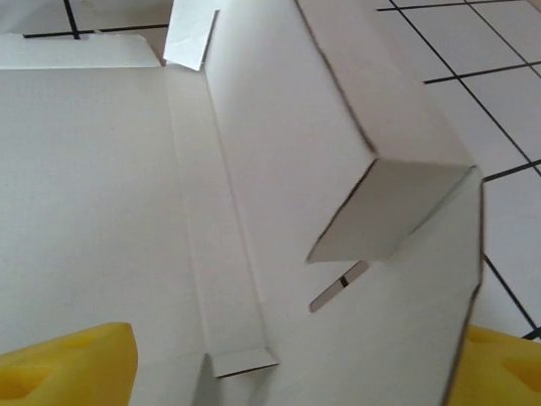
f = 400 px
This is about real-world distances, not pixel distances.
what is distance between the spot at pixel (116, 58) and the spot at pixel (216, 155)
The distance is about 11.0 centimetres.

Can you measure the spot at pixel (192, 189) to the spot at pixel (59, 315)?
I get 9.0 centimetres.

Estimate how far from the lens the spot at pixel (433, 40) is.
37.8 centimetres from the camera.

